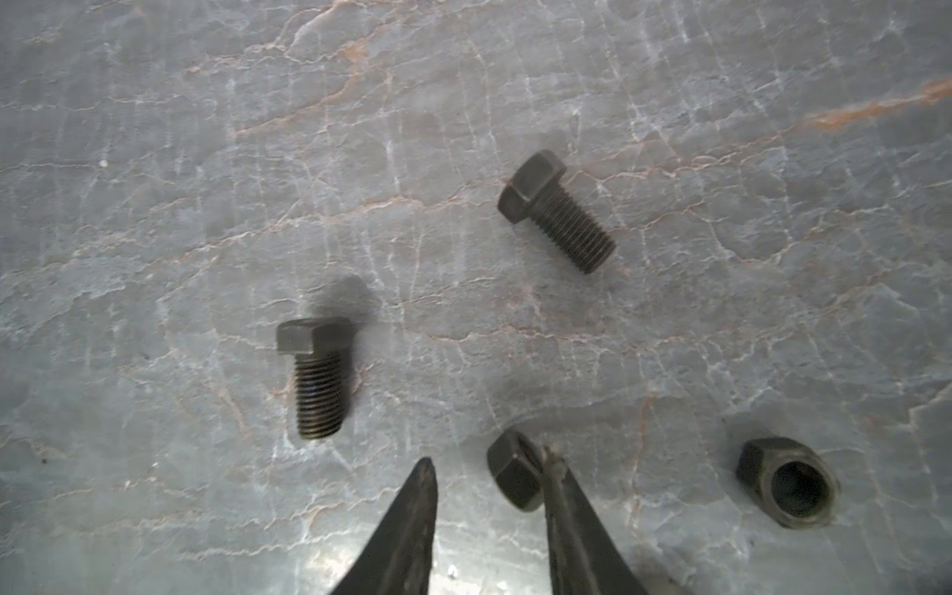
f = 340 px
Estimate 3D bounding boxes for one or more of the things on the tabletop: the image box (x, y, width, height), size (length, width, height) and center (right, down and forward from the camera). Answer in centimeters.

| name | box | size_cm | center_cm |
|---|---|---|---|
| black hex bolt | [498, 150, 117, 124] | [3.8, 2.2, 2.4] | [2.9, -2.5, 11.6] |
| black hex bolt | [277, 318, 78, 121] | [3.9, 2.1, 2.4] | [-5.6, 2.8, 12.8] |

